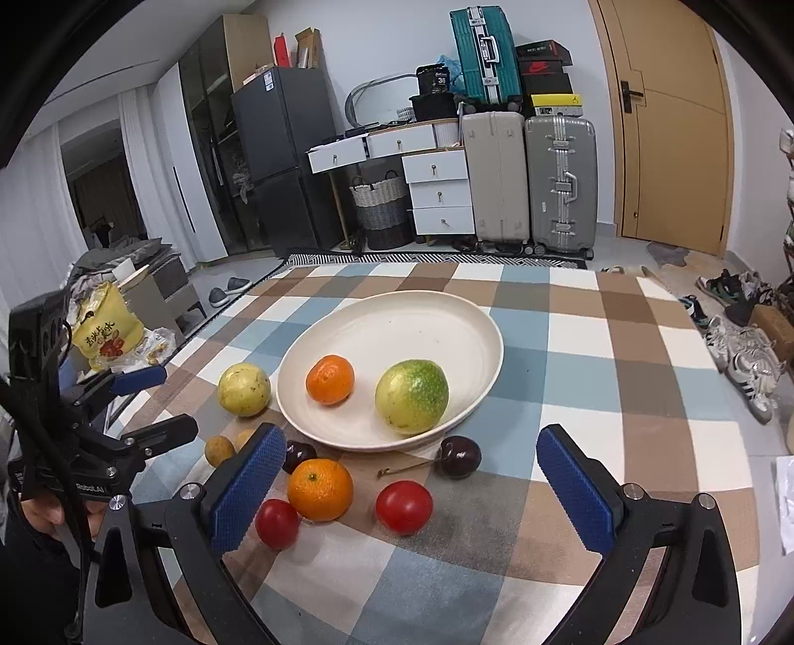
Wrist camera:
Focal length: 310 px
Is the yellow guava at (243,390) lost if only the right half of the frame is kept?

yes

From the camera, which is not to the right of the other, the yellow guava at (243,390) or the yellow-green guava at (411,397)?

the yellow guava

